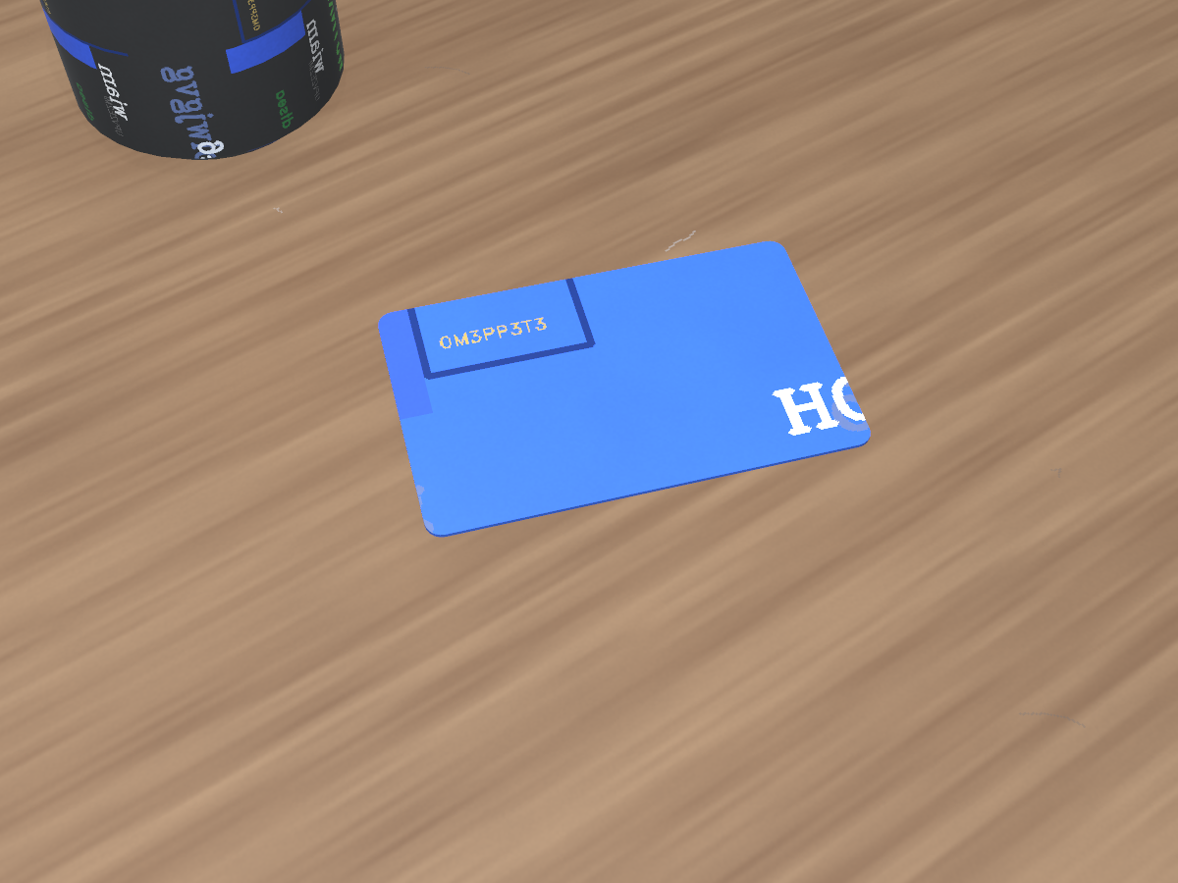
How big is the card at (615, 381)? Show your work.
True size ≈ 8.6 cm
Edge pixels: (402, 428), (826, 336)
Size in the image = √((826 - 402)² + (428 - 336)²) = 434 px
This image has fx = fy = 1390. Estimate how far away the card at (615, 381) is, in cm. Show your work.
Distance = focal length × true size / size in the image = 1390 × 8.6 / 434 = 27.5 cm
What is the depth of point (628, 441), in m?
0.263
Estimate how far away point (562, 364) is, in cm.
27.3
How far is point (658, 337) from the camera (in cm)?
27.7
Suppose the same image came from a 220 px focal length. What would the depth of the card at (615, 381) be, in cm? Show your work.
Distance = focal length × true size / size in the image = 220 × 8.6 / 434 = 4.4 cm
